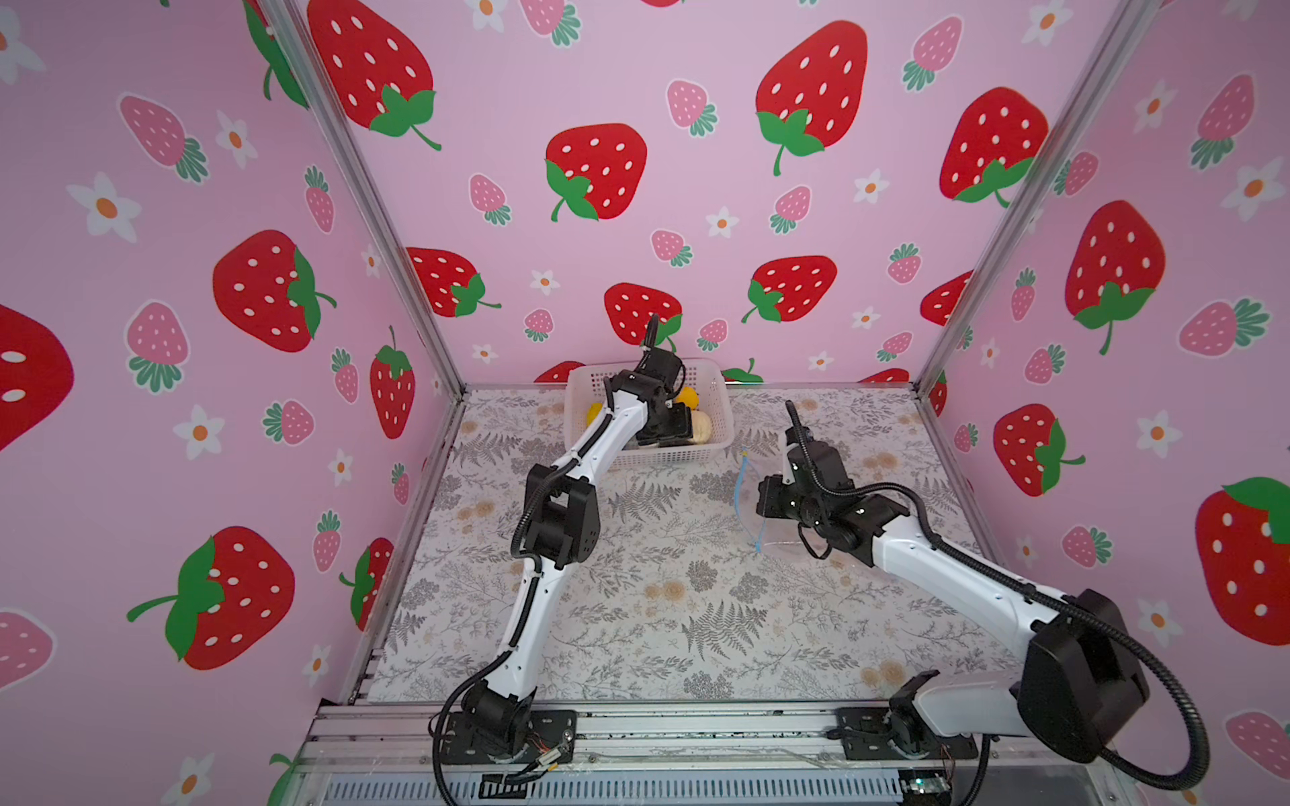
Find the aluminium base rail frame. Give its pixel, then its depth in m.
(356, 753), 0.744 m
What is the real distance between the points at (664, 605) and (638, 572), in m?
0.08
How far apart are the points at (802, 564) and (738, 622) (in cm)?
17.1
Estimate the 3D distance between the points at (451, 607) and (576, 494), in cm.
45.2
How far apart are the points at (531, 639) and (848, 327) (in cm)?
94.8
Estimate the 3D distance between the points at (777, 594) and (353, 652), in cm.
77.0
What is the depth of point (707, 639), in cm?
85.3
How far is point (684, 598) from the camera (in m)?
0.90
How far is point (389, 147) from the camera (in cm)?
84.0
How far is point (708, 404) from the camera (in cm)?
115.3
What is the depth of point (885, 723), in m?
0.76
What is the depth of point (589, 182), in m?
0.90
